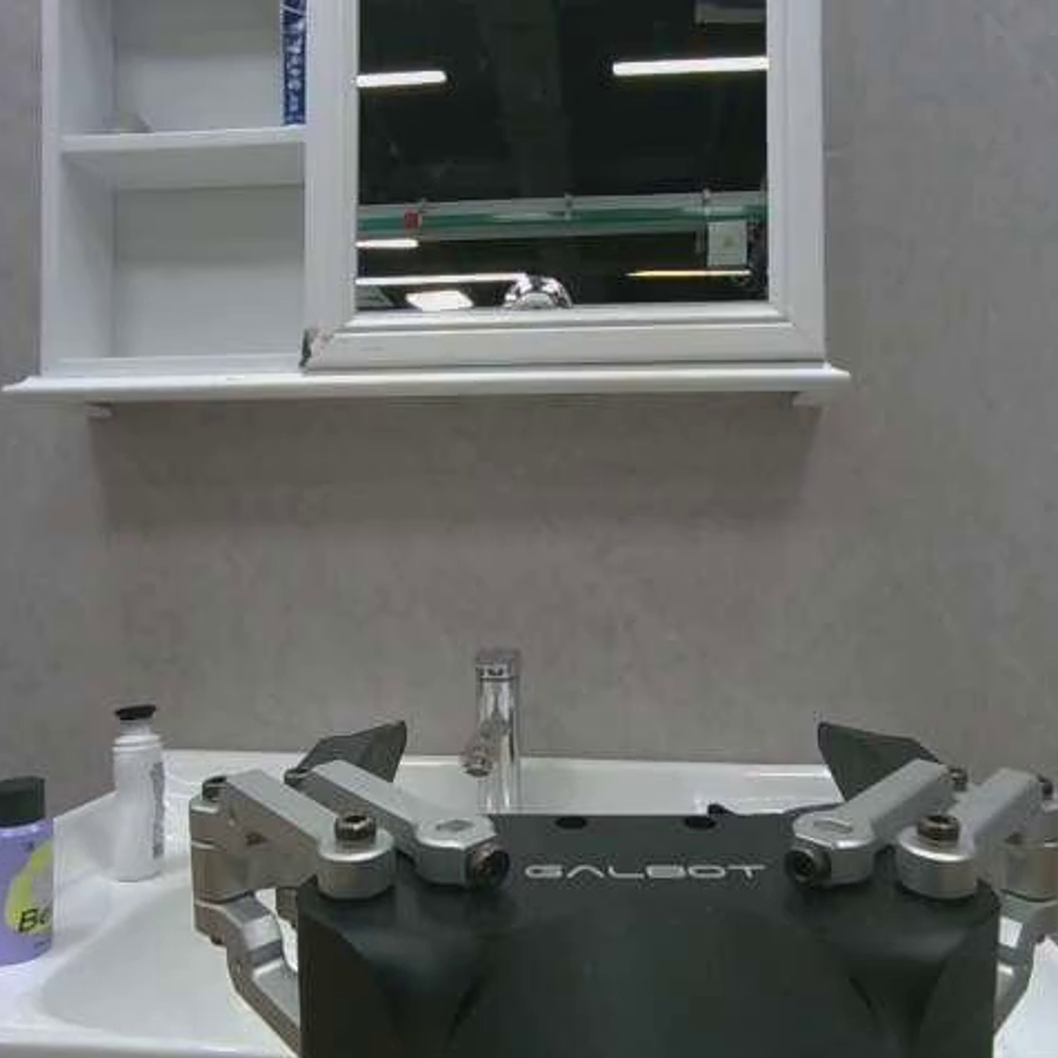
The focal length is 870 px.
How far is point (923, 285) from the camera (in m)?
0.876
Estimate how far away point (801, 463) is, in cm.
88.6
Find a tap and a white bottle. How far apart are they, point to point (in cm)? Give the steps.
Tap: pixel (490, 756), depth: about 73.0 cm
White bottle: pixel (141, 745), depth: about 75.4 cm
Difference across the image: about 30.8 cm
Depth difference = 75.4 - 73.0 = 2.4 cm
Total distance = sqrt(difference across the image^2 + depth difference^2) = sqrt(30.8^2 + 2.4^2) = 30.9 cm
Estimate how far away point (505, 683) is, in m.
0.817
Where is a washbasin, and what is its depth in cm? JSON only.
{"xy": [130, 987], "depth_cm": 62.5}
